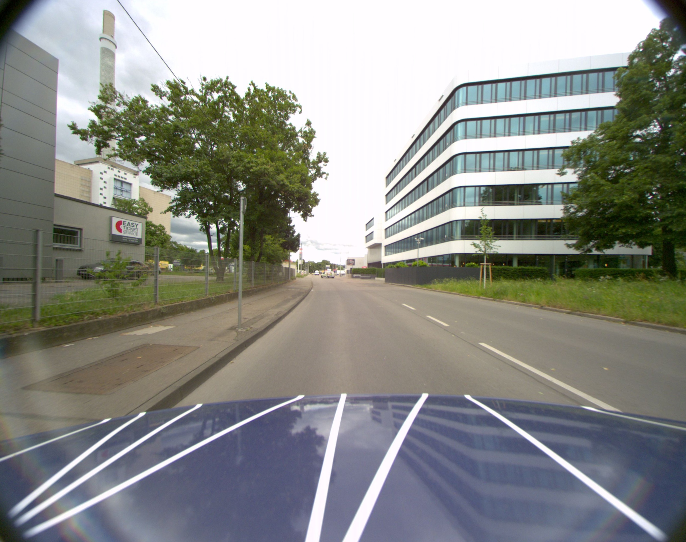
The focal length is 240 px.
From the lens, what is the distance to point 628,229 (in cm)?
1304

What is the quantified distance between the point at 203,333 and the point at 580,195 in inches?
841

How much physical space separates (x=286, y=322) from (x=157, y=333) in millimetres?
3468

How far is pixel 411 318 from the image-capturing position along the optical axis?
8240 mm

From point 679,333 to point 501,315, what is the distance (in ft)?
12.4

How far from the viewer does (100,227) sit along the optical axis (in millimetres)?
18148

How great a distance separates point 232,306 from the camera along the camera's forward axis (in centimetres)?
1002

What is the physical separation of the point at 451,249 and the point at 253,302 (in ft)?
72.3

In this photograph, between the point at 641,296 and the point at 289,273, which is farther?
the point at 289,273

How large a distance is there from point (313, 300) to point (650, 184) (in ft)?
61.6

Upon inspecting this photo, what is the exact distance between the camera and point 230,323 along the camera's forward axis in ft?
23.0

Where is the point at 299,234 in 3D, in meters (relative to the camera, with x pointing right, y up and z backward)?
(-5.59, 4.94, -30.06)

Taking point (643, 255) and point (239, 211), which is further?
point (643, 255)

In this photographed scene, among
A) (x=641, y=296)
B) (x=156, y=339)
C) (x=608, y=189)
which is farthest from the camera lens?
(x=608, y=189)

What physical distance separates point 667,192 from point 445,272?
42.7 ft

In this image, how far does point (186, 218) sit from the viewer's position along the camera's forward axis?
12.5 meters

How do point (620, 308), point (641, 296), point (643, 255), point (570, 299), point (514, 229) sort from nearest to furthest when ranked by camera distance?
point (620, 308) < point (570, 299) < point (641, 296) < point (643, 255) < point (514, 229)

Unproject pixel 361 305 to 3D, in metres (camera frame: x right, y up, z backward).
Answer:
(0.86, -1.52, -11.75)

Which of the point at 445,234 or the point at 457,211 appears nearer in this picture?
the point at 457,211

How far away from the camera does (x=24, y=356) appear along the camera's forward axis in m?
3.58

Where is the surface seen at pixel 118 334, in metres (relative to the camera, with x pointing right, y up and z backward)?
(-4.80, -1.29, -5.13)

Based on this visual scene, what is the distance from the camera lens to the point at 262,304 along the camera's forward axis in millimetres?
10980

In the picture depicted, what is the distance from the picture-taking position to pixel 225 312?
858 centimetres
